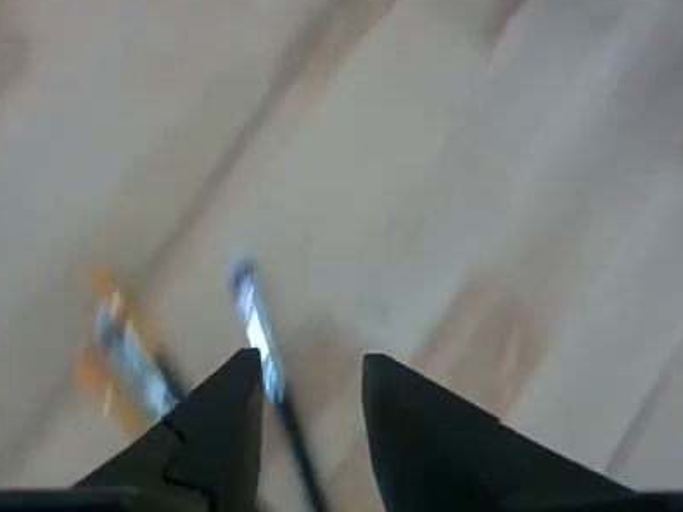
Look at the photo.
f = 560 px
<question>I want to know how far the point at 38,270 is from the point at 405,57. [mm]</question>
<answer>Around 166 mm, point to point.</answer>
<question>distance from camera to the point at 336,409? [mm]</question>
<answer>Somewhere near 210 mm.</answer>
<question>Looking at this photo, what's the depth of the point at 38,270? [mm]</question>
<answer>I'd say 192 mm.</answer>
